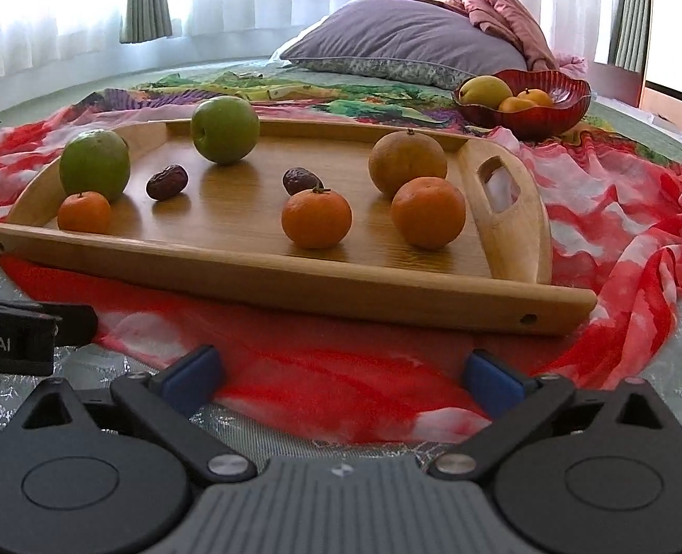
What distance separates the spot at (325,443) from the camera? About 12.0 cm.
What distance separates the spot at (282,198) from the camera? About 25.5 cm.
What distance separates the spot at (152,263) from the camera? About 16.9 cm.
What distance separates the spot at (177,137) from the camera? About 37.8 cm.
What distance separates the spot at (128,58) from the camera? About 146.9 cm.
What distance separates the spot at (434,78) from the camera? About 81.1 cm.
